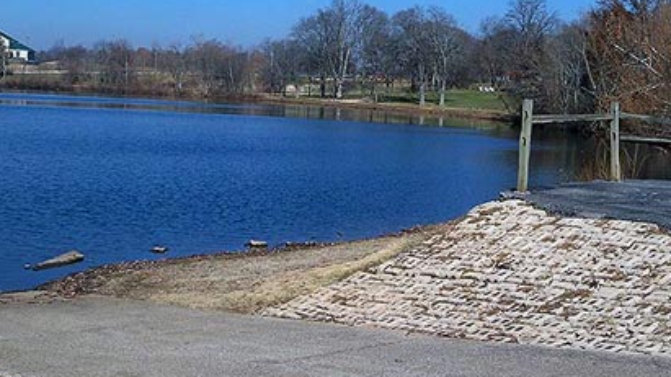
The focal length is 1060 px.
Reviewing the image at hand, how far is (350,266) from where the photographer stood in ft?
48.0

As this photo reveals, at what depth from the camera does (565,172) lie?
40.0 meters

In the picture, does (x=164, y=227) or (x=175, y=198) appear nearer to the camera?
(x=164, y=227)

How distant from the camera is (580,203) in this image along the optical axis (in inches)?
635

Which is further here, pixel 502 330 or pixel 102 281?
pixel 102 281

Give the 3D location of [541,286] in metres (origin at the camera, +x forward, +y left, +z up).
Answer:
(12.49, -2.42, -1.15)

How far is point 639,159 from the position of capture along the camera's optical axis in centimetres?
4045

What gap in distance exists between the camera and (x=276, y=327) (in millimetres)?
11796

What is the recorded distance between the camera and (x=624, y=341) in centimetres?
1025

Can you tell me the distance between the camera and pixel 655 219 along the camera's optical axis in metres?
14.4

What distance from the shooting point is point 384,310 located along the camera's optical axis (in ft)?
40.7

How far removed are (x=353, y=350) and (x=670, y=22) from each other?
29.6 metres

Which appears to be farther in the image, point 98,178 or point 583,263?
point 98,178

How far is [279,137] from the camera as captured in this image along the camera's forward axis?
63.7 meters

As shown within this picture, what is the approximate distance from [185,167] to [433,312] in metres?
30.4

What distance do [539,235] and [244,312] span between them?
4137 mm

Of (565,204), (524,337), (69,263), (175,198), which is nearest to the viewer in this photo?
(524,337)

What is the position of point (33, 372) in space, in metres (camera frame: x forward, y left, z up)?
(9.20, 2.62, -1.60)

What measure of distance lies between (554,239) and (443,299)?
90.6 inches

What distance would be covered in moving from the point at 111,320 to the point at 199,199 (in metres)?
18.5

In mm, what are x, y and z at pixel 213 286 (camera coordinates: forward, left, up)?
(15708, 1813, -1450)

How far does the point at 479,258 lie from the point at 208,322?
12.4ft

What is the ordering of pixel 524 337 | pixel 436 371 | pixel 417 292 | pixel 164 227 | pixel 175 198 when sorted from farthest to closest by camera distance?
pixel 175 198, pixel 164 227, pixel 417 292, pixel 524 337, pixel 436 371
